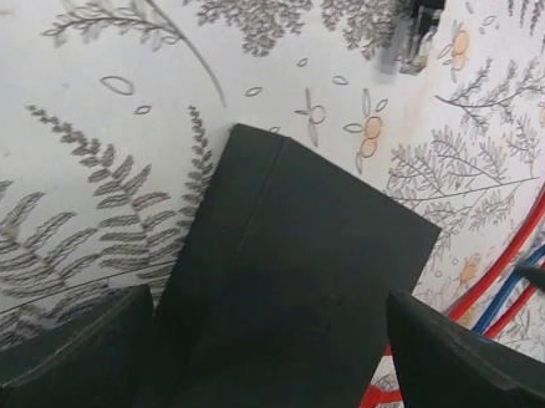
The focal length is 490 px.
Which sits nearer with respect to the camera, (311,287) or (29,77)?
(29,77)

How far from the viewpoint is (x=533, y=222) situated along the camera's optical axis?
12.28 inches

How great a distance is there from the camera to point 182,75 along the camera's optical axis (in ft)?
0.456

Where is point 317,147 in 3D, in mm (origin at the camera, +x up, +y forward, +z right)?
(20, 180, 16)

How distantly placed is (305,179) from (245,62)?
4.0cm

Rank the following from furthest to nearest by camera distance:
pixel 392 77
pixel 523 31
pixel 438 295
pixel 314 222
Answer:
pixel 438 295 → pixel 523 31 → pixel 392 77 → pixel 314 222

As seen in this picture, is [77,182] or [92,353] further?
[77,182]

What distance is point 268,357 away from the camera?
0.155 meters

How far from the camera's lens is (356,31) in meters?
0.176

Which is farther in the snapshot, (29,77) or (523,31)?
(523,31)

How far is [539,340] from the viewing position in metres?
0.413

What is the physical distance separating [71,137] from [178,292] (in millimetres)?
55

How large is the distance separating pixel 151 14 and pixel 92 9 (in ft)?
0.050

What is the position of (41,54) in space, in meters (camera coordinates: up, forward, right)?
(0.035, 0.115, -0.054)

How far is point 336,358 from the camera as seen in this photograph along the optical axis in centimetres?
17.9

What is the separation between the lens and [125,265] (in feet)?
0.471

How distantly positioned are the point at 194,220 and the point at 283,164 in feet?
0.116

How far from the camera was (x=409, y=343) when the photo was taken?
122 millimetres

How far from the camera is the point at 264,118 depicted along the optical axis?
16.1cm

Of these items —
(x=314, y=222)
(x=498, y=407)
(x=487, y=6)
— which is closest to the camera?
(x=498, y=407)

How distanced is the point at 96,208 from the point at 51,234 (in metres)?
0.013

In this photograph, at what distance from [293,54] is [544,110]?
0.195 meters

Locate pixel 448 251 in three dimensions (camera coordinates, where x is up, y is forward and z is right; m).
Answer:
(-0.026, 0.264, 0.096)
